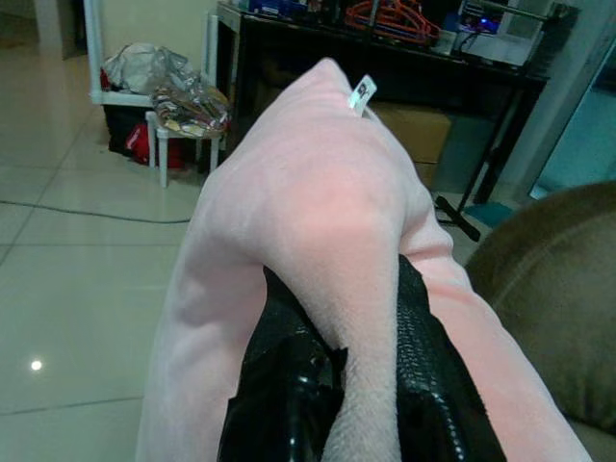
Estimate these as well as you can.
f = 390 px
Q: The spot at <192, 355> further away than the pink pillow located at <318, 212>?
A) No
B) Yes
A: B
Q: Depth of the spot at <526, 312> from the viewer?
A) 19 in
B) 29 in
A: A
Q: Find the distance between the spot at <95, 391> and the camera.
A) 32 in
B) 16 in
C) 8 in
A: A
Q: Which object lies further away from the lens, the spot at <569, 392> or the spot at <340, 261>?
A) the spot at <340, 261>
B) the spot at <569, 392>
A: B
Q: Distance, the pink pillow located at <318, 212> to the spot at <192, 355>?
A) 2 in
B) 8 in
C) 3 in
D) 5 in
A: C
